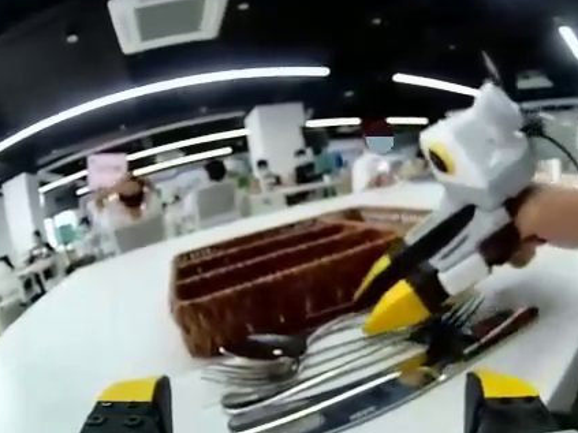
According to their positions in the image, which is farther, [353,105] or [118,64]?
[353,105]

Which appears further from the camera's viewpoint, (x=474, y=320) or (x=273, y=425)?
(x=474, y=320)

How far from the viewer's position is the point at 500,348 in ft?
0.441

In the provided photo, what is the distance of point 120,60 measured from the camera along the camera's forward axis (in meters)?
2.435

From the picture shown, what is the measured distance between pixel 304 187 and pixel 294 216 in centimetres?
238.5

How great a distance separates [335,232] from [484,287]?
0.253 m

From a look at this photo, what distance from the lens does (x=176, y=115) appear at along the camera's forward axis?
14.132 feet

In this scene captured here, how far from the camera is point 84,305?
426 millimetres

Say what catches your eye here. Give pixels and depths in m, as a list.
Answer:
- white table [74,343]: 0.269 m

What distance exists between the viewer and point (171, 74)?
3078 mm

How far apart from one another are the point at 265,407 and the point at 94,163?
303.8cm

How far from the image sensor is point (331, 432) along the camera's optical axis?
0.376 ft

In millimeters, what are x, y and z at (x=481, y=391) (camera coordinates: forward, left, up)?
(72, -68, -60)

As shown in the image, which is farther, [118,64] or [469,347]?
[118,64]

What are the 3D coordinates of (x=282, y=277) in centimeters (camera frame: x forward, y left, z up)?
(23.6, 0.6, -5.1)

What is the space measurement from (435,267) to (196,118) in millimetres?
4827

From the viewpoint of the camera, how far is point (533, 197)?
5.93 inches

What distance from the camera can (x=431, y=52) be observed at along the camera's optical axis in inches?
125.06
